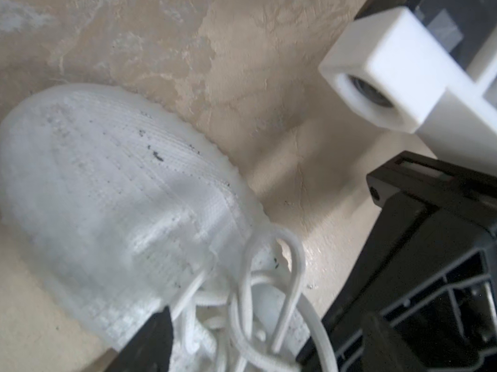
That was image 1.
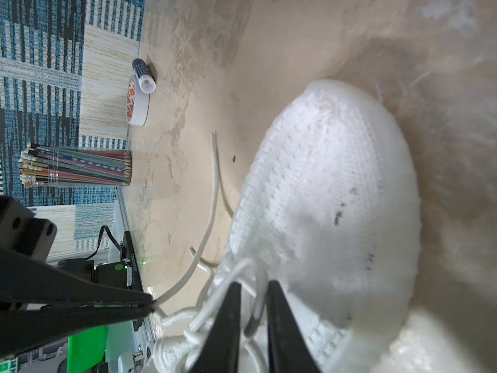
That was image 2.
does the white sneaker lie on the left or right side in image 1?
Left
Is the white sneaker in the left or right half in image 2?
Right
